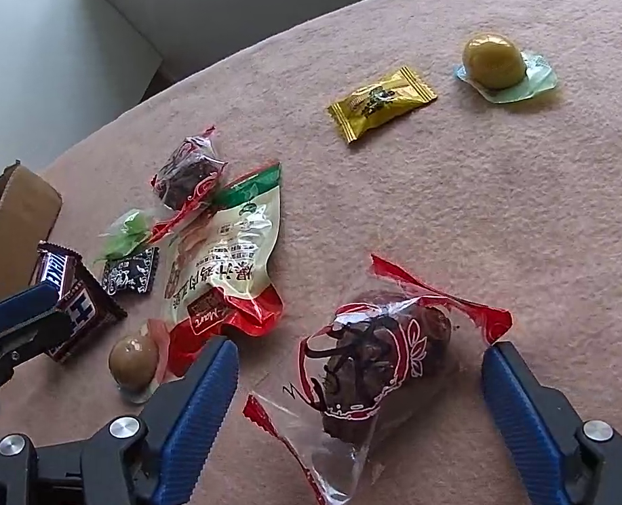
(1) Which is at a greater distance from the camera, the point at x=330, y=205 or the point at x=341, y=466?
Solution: the point at x=330, y=205
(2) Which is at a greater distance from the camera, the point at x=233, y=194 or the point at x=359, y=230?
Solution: the point at x=233, y=194
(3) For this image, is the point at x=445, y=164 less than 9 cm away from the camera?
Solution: no
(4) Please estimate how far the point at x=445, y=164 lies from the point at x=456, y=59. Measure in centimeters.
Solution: about 6.5 cm
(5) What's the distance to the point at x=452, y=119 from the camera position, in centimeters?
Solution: about 16.6 cm
